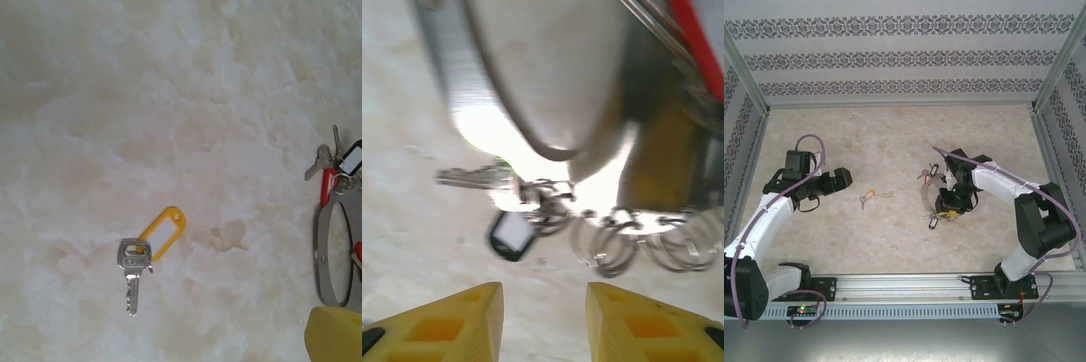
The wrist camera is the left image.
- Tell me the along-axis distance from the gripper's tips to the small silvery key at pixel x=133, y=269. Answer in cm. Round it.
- 12 centimeters or so.
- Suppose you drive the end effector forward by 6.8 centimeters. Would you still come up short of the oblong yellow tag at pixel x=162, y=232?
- yes
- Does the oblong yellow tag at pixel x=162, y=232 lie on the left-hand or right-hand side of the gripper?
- For the oblong yellow tag at pixel x=162, y=232, it's right.
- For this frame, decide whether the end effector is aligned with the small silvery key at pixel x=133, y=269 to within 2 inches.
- no
